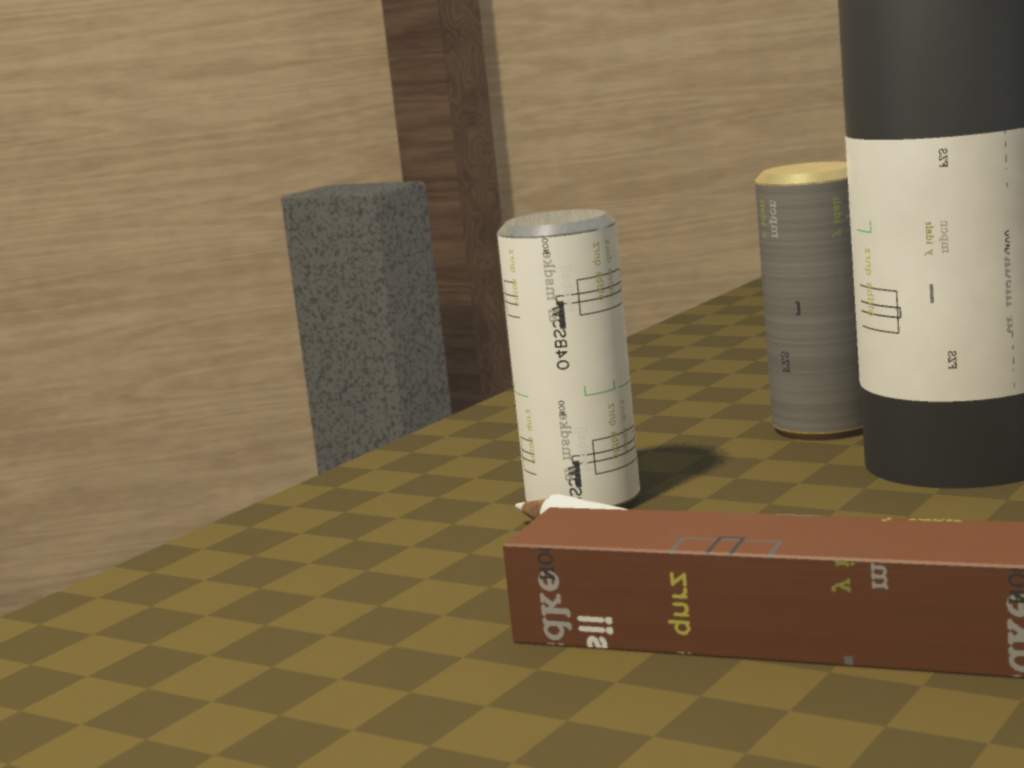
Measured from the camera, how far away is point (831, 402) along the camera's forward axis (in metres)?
0.819

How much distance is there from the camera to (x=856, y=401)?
822 mm

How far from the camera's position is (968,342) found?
2.338 ft

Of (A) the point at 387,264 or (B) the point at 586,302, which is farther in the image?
(A) the point at 387,264

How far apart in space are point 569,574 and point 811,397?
271 millimetres

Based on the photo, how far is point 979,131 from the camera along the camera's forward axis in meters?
0.692

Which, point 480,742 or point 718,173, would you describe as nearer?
point 480,742

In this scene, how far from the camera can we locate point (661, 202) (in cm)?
328.7

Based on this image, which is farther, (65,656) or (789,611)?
(65,656)

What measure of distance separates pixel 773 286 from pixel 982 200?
142 mm

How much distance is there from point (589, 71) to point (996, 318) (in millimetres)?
2572

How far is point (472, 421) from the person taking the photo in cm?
93.9

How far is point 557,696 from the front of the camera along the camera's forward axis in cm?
55.7

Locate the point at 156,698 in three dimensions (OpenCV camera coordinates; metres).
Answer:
(-0.128, 0.113, 0.591)

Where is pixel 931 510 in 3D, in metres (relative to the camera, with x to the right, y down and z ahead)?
(0.179, 0.054, 0.704)

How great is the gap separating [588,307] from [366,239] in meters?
1.701

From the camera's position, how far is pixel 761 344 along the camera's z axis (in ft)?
3.465

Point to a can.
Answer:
(569, 356)
